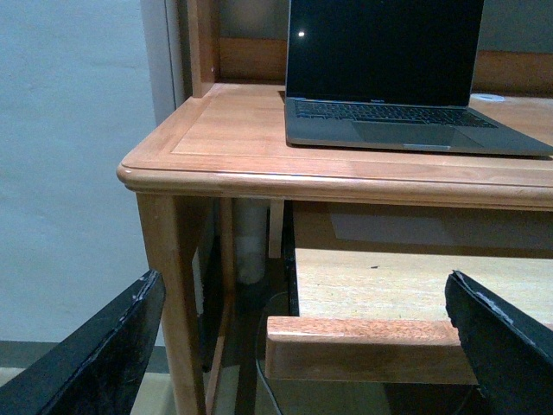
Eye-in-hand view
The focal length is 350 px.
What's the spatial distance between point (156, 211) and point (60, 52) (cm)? Roughly 36.5 cm in a straight line.
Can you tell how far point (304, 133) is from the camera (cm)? That's 41.1 cm.
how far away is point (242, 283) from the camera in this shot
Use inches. I'd say 41.9 in.
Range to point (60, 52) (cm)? About 52.2 cm.
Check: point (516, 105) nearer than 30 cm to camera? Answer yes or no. no
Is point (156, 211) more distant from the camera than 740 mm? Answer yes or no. no
